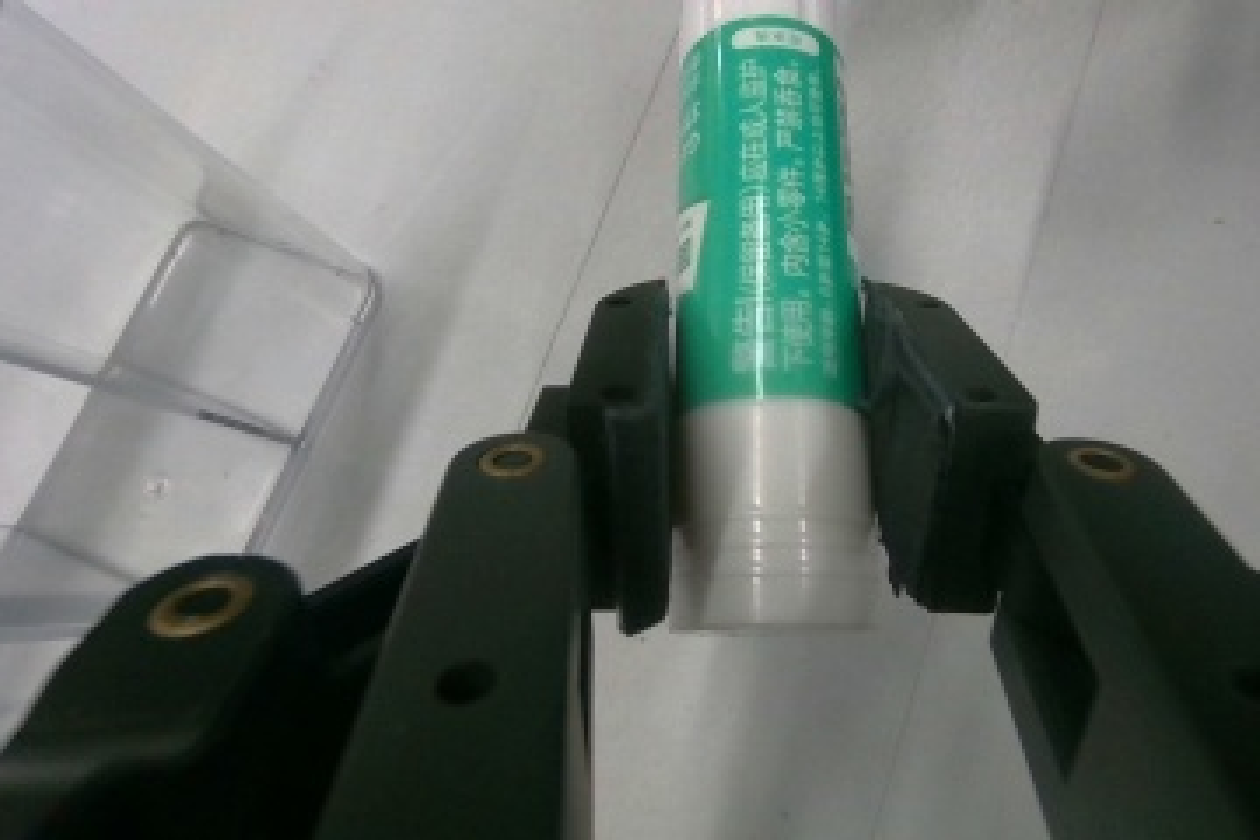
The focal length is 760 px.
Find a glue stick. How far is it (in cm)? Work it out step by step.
Location: (771, 568)
Opposite edges: (677, 315), (859, 315)
Size in pixels = 859 - 677 = 182 px
Actual size ≈ 2.1 cm
Depth = focal length · actual size / size in pixels = 760 · 2.1 / 182 = 8.8 cm
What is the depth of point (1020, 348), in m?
0.15
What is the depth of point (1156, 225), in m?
0.16
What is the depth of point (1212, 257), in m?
0.15
